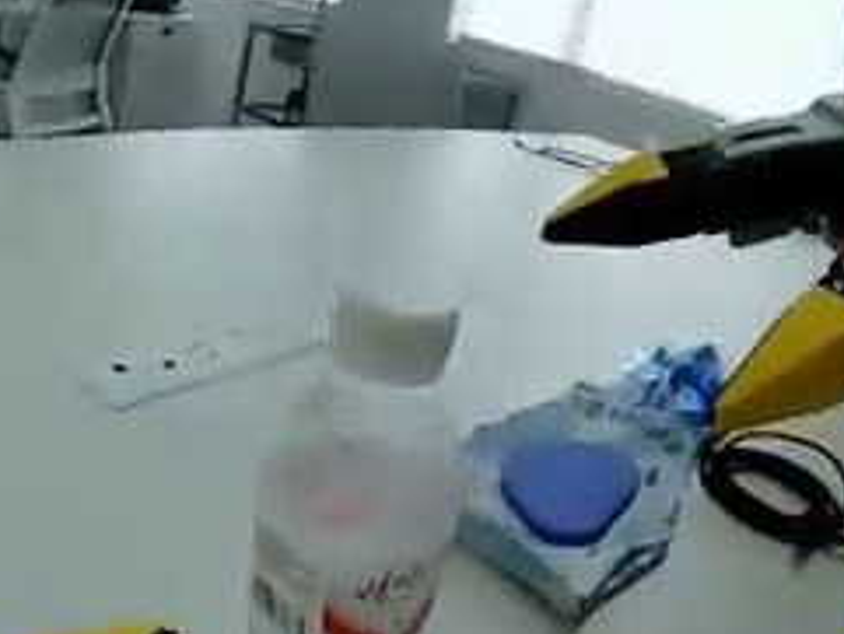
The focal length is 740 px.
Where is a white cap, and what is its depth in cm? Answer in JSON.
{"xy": [379, 345], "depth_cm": 18.0}
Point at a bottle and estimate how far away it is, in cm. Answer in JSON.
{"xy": [365, 485], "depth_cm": 18.6}
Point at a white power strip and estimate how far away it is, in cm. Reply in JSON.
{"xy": [124, 380], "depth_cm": 40.8}
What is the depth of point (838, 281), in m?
0.192
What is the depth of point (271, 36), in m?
3.009
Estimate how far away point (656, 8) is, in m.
2.561
